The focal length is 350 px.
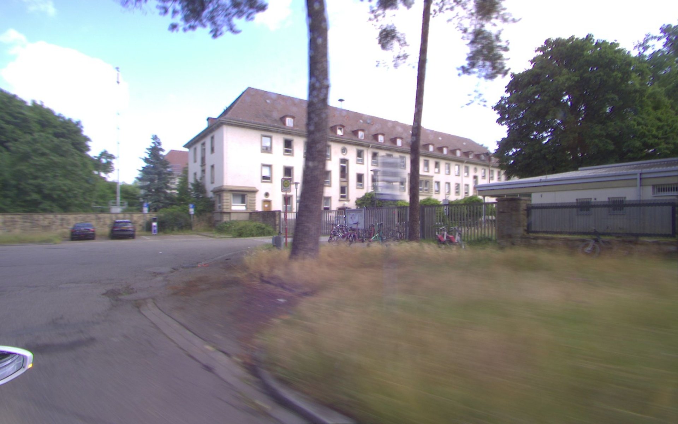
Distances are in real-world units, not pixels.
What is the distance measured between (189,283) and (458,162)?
2495 inches

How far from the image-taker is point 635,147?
26.4 m

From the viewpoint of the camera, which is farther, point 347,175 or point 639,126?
point 347,175

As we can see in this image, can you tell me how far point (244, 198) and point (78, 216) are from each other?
16127 mm

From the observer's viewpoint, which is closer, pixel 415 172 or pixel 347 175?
pixel 415 172

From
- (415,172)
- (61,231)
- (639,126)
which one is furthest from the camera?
(61,231)

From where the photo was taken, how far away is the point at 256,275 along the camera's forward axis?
8.85 metres

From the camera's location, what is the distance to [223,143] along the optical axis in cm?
3981

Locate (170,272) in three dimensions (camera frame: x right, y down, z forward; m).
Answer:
(-5.64, 1.72, 11.55)

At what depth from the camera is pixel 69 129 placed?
184 ft

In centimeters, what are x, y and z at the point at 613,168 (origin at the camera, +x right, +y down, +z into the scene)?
(1827, -321, 2308)

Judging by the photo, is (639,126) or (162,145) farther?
(162,145)

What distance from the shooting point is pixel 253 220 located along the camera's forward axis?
120 ft

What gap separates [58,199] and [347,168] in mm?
35937

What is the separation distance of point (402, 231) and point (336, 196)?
89.3ft

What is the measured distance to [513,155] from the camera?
3321 cm

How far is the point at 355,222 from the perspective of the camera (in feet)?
74.9

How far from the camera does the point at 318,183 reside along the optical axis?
9.72 metres

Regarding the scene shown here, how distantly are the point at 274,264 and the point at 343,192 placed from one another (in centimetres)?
4370

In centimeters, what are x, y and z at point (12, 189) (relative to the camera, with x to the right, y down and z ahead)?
(-3671, -310, 3897)

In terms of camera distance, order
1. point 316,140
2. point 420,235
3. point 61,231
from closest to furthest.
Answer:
point 316,140, point 420,235, point 61,231

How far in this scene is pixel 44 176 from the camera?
40.4 metres

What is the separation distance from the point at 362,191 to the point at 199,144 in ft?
78.3
